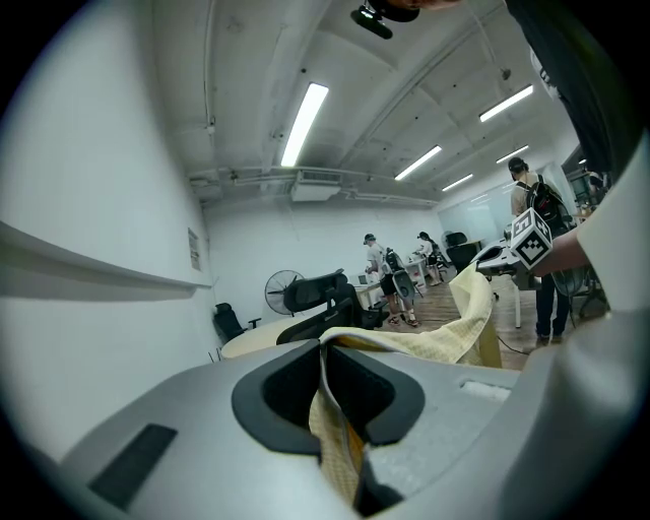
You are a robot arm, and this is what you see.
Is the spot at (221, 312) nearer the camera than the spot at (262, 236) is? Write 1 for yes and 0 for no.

1

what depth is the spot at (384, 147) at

318 cm

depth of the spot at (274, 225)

313 cm

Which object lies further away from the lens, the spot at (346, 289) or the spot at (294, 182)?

the spot at (294, 182)

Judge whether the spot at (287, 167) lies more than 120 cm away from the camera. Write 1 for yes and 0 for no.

1

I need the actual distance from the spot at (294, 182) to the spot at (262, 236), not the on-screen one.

130 cm

